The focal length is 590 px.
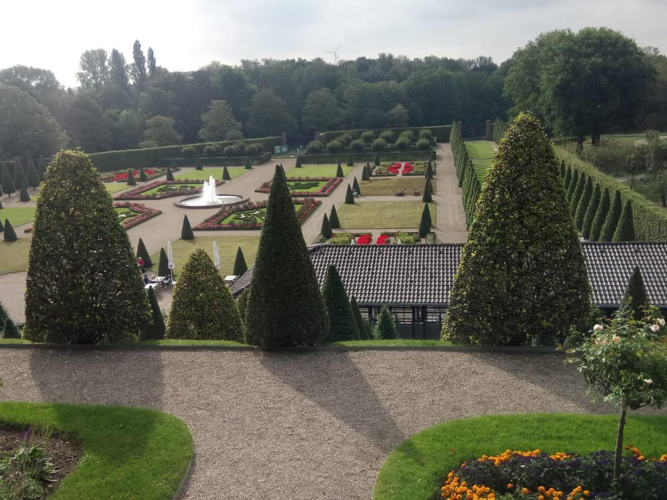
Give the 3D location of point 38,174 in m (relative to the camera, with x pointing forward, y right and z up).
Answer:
(55.03, -27.71, 7.12)

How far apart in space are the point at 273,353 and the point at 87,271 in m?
4.35

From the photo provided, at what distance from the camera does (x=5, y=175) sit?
51.7m

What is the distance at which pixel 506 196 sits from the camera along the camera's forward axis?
11.4 metres

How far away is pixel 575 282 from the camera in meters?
11.4

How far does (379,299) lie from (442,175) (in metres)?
37.3

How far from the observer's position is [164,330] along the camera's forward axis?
623 inches

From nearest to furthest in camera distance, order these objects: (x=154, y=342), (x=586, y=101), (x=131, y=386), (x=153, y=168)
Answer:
(x=131, y=386) → (x=154, y=342) → (x=586, y=101) → (x=153, y=168)

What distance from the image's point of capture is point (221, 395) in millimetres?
10344

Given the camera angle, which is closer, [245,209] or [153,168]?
[245,209]

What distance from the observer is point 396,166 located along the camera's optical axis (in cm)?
5834

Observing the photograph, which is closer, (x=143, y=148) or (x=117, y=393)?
(x=117, y=393)

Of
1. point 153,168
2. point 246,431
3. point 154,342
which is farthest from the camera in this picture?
point 153,168

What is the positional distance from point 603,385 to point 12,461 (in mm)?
7768

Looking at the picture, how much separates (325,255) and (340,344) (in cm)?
644

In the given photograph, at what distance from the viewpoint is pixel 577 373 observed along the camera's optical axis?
1085 centimetres

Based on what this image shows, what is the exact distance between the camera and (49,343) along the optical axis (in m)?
13.0

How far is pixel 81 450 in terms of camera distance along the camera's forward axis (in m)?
8.69

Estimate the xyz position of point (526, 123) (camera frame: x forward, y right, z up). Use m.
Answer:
(11.38, 3.75, 2.45)

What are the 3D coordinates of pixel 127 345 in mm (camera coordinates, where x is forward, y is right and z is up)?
(12820, -4512, -2095)

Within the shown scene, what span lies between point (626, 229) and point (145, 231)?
26.5m

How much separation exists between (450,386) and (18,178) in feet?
173
